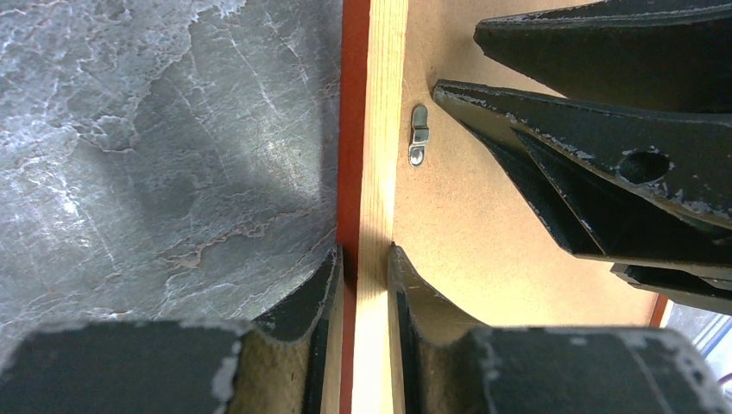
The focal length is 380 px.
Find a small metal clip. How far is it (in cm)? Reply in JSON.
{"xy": [420, 131], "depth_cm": 14.6}
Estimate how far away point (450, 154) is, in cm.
15.9
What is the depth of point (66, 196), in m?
0.102
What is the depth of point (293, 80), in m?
0.125
